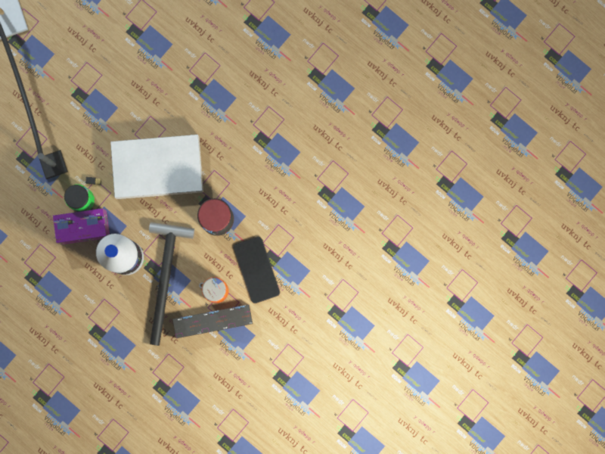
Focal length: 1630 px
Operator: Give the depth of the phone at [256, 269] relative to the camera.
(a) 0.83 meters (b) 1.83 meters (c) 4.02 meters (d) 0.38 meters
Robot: (c)
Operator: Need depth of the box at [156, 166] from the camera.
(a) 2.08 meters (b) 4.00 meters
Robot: (b)
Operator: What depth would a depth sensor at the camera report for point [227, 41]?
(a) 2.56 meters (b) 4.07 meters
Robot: (b)
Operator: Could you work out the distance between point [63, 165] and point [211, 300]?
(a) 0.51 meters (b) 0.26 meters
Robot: (a)
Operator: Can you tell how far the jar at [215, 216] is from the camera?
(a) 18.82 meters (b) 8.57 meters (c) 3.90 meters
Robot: (c)
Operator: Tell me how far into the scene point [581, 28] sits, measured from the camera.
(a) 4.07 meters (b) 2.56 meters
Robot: (a)
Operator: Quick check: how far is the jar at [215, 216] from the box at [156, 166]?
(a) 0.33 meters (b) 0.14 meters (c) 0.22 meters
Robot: (c)
